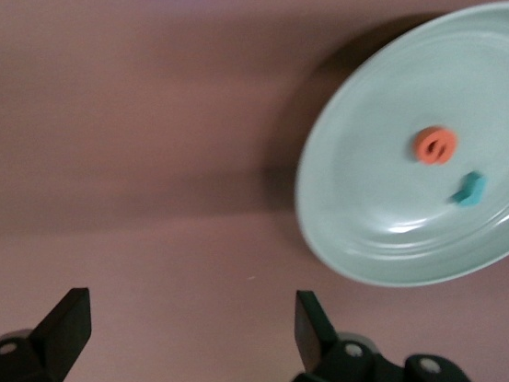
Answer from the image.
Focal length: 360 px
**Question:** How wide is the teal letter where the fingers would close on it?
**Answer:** The real-world width of the teal letter is close to 17 mm.

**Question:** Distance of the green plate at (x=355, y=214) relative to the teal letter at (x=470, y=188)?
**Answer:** distance from the teal letter to the green plate is roughly 83 mm

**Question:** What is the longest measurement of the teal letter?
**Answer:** The span of the teal letter along its longest direction is 26 mm.

